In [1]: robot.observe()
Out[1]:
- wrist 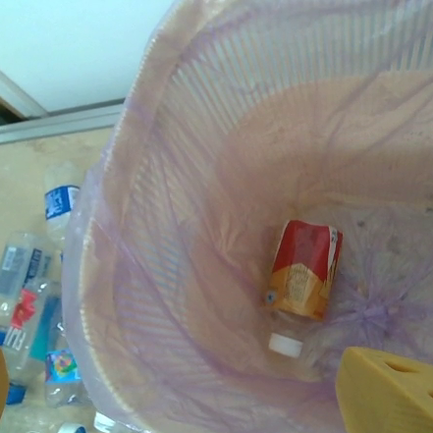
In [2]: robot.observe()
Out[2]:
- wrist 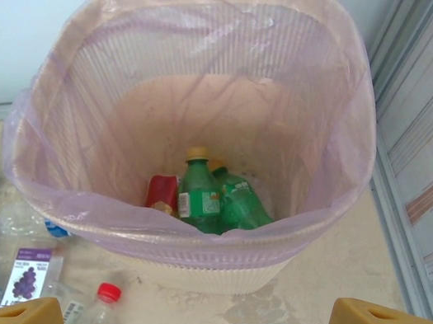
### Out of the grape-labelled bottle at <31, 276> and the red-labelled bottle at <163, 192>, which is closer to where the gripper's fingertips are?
the red-labelled bottle

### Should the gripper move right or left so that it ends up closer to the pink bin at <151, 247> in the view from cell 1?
left

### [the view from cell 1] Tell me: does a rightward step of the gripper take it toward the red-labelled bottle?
yes

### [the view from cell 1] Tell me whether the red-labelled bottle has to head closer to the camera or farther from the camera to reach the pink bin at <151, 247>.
closer

